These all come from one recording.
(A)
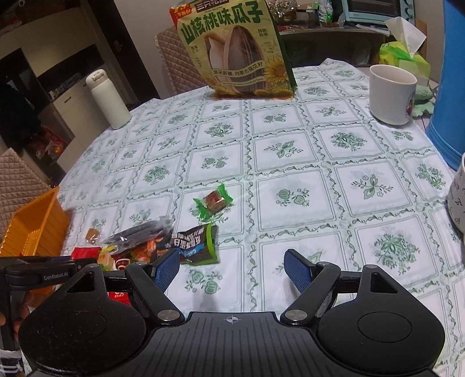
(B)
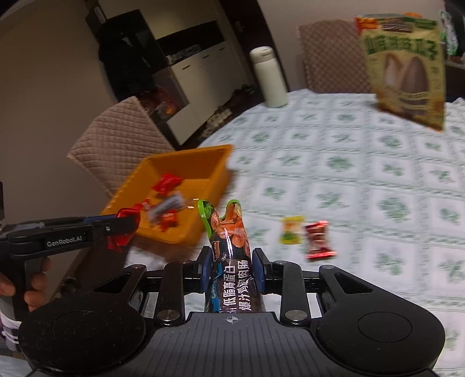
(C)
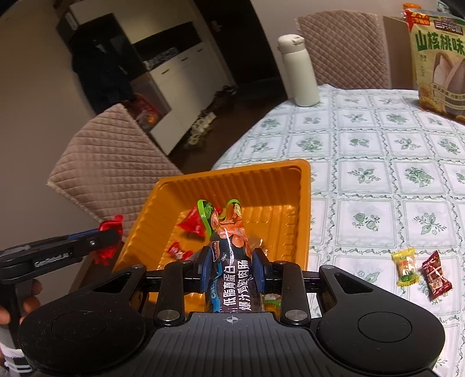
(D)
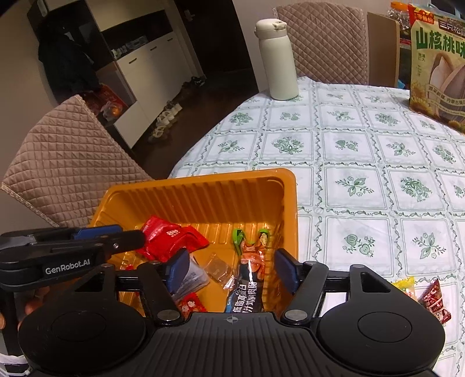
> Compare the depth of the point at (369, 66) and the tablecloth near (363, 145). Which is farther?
the point at (369, 66)
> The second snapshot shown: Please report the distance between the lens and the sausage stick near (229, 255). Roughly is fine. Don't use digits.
thirteen centimetres
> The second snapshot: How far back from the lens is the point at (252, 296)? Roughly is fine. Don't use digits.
eleven centimetres
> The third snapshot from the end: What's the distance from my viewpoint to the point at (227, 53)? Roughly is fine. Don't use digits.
two hundred fifty-five centimetres
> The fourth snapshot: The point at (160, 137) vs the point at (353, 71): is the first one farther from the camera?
yes
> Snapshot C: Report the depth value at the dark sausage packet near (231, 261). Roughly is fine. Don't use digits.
thirteen centimetres
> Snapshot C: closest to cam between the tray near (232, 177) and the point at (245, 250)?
the point at (245, 250)
